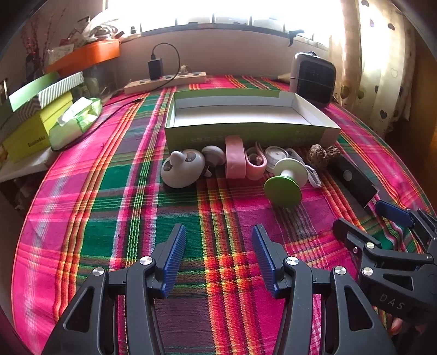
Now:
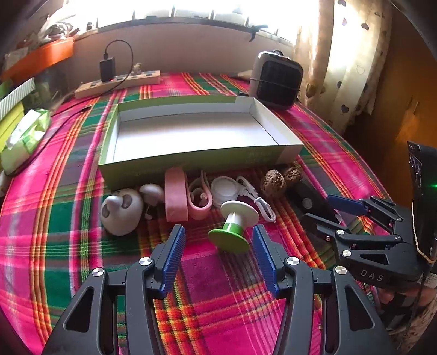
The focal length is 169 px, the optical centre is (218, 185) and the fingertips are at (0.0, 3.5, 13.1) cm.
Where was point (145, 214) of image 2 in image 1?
[206, 171]
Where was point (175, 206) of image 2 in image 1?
[235, 161]
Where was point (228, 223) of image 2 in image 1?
[283, 176]
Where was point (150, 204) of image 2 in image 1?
[211, 162]
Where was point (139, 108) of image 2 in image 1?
[193, 97]
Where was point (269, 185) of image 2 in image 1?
[314, 155]
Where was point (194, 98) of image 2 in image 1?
[242, 91]
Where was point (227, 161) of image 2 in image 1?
[277, 137]
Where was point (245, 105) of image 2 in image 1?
[288, 100]
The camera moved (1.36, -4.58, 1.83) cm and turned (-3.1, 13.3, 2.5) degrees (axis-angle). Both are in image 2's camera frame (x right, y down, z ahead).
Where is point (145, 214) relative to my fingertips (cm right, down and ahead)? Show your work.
Match in image 1: (206, 171)
Lens distortion: small
Without the rotation = (206, 171) rotated by (3.1, -13.3, -2.5) degrees = (164, 162)
Shift in y = 162 - 214 = -52 px
Pixels from centre = 162 - 185 = -23 px
Depth = (focal length * move down - pixels from centre * move ahead) / shift = (169 * (-4.58) - (-23) * 1.83) / (-52) = (-774.02 - (-42.09)) / (-52) = -731.93 / (-52) = 14.1 cm
Right of the camera ≈ -6.6 cm
Down from the camera ≈ 2.6 cm
From the fingertips = (right, down, depth) - fingertips = (-6.6, 2.6, 14.1) - (0.0, 3.5, 13.1) = (-6.6, -0.9, 1.0) cm
Between the fingers? no
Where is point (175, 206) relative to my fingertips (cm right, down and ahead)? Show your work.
Match in image 1: (235, 161)
Lens distortion: small
Without the rotation = (235, 161) rotated by (3.1, -13.3, -2.5) degrees = (194, 152)
Shift in y = 152 - 206 = -54 px
Pixels from centre = 152 - 185 = -33 px
Depth = (focal length * move down - pixels from centre * move ahead) / shift = (169 * (-4.58) - (-33) * 1.83) / (-54) = (-774.02 - (-60.39)) / (-54) = -713.63 / (-54) = 13.2 cm
Right of the camera = (x - centre x) * depth / focal length = (175 - 218) * 13.2 / 169 = -3.4 cm
Down from the camera = (y - centre y) * depth / focal length = (206 - 185) * 13.2 / 169 = 1.6 cm
From the fingertips = (right, down, depth) - fingertips = (-3.4, 1.6, 13.2) - (0.0, 3.5, 13.1) = (-3.4, -1.9, 0.1) cm
Between the fingers? maybe
